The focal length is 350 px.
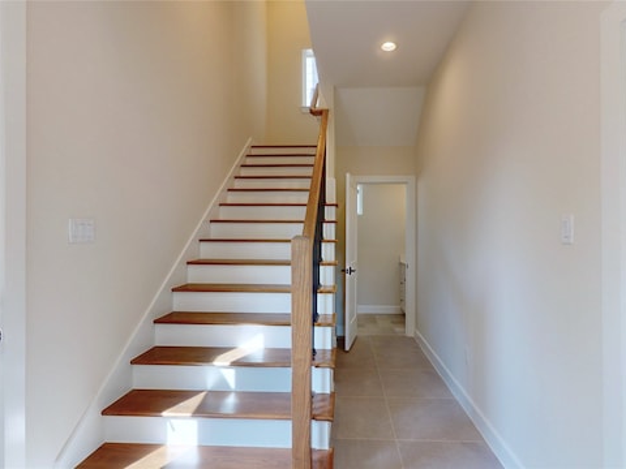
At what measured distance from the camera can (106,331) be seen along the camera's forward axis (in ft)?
5.93

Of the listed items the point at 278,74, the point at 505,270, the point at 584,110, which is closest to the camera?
the point at 584,110

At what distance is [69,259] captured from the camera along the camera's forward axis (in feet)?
5.18

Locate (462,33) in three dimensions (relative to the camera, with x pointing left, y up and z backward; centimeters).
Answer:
(-115, 155, -262)

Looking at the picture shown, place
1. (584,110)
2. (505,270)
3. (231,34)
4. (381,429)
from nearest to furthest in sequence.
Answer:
1. (584,110)
2. (505,270)
3. (381,429)
4. (231,34)

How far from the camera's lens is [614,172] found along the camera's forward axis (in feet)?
3.65

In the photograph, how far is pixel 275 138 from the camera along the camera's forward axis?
5.66m

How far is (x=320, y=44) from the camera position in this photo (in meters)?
3.05

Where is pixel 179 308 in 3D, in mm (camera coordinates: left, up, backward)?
(922, -511, -2452)

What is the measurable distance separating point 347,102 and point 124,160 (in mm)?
2813

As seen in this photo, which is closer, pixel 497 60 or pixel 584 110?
pixel 584 110

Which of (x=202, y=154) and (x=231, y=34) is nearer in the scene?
(x=202, y=154)

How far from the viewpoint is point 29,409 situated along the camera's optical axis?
138 centimetres

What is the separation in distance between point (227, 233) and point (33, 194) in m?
1.76

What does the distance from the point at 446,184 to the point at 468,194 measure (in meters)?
0.56

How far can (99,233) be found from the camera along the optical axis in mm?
1772

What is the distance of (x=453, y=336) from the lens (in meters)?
2.84

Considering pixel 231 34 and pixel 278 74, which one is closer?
pixel 231 34

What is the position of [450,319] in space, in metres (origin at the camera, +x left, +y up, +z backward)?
(-1.18, -0.73, -2.92)

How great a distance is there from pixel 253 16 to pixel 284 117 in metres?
1.44

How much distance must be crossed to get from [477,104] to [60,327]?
265cm

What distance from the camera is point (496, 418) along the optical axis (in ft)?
6.63

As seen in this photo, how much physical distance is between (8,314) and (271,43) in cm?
562
